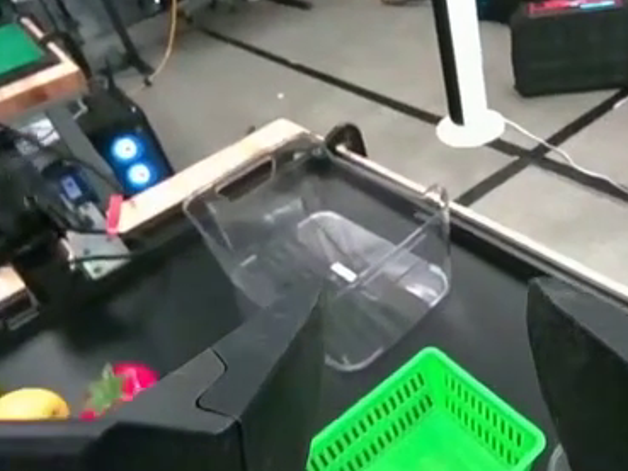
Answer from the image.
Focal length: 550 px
(1) From this vantage point, how far off is the spot at (74, 405)?
Solution: 22.3 inches
(2) The spot at (593, 206) is how far from the camera?
Solution: 71.6 inches
(3) What depth does the camera see the spot at (468, 274) at?
Solution: 21.4 inches
(4) Let me check the distance from the spot at (616, 271) to the spot at (314, 157).
Solution: 48.0 inches
